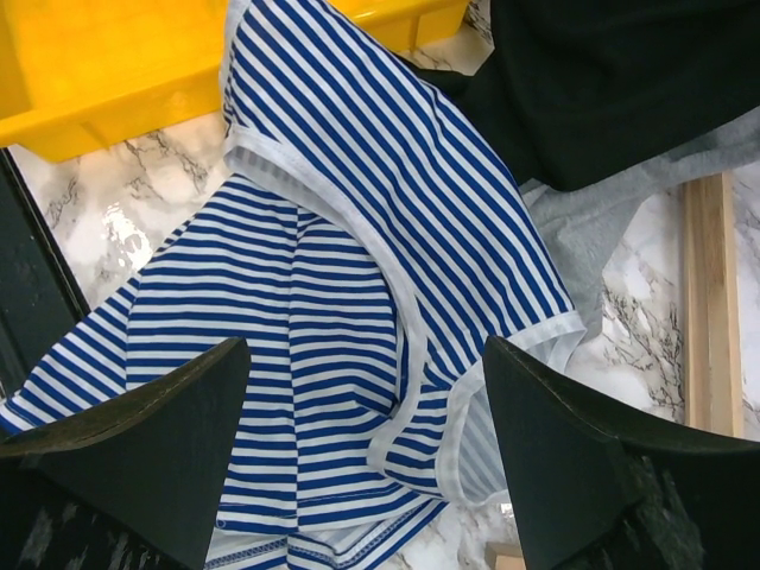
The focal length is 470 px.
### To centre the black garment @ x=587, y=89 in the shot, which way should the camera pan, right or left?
Right.

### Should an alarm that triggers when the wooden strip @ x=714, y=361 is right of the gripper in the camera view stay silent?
No.

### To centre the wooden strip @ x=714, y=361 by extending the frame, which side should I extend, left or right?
Right.

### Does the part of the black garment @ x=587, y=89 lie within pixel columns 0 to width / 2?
No.

